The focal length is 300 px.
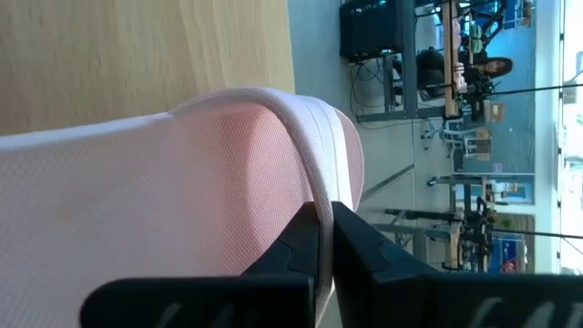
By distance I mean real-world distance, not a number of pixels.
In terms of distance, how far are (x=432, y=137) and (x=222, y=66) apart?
15.480ft

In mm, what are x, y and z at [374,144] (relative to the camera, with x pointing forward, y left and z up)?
(2968, -762, 210)

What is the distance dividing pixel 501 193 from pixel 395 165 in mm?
1955

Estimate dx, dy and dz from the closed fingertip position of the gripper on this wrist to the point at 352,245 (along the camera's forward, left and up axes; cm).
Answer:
(-3.7, -0.2, -0.1)

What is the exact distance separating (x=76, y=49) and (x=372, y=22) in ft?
8.336

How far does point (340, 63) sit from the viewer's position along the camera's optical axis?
2.473m

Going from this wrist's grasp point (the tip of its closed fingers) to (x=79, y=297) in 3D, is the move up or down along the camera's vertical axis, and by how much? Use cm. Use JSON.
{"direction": "down", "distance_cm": 4.2}

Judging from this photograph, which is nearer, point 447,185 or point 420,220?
point 420,220

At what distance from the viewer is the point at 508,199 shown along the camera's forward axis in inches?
165.25

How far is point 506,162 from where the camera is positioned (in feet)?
13.622

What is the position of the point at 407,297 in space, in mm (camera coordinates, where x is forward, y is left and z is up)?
(44, -16, -20)

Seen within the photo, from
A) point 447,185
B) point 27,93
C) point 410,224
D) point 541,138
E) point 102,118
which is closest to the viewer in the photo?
point 27,93

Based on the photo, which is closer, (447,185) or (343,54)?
(343,54)

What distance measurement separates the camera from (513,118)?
13.243ft

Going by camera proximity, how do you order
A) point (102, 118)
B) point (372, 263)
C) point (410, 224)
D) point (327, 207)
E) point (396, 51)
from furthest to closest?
point (410, 224) > point (396, 51) > point (102, 118) > point (327, 207) > point (372, 263)

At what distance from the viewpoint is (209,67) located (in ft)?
1.097

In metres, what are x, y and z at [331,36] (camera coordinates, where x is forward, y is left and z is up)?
(2.350, -0.257, 1.024)

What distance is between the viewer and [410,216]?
316.6 centimetres

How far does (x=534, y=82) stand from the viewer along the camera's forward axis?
3694 mm

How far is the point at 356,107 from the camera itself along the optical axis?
8.785 feet

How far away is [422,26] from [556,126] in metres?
2.557

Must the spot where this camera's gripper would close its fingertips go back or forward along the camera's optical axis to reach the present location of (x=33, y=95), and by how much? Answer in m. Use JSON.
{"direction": "forward", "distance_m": 0.093}

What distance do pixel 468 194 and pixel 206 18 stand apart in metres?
4.725

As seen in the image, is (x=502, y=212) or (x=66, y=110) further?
(x=502, y=212)

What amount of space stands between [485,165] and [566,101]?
1.198m

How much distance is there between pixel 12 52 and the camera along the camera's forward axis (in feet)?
0.636

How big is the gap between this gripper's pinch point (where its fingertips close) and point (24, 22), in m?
0.245
